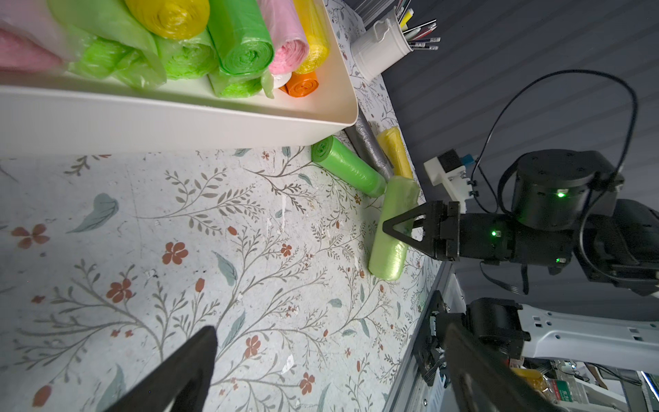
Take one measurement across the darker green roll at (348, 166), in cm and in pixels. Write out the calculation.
Physical size: about 4.0 cm
Endpoints: (340, 178), (357, 156)
Size in pixels = sqrt((357 - 340)^2 + (178 - 156)^2) = 28 px
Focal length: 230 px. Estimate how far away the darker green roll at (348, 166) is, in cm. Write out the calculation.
Distance = focal length * physical size / size in pixels = 230 * 4.0 / 28 = 32.9 cm
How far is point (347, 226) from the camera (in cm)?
34.8
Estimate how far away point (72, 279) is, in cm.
13.0
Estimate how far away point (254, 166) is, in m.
0.25
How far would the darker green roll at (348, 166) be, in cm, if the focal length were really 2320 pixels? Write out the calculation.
Distance = focal length * physical size / size in pixels = 2320 * 4.0 / 28 = 331.4 cm
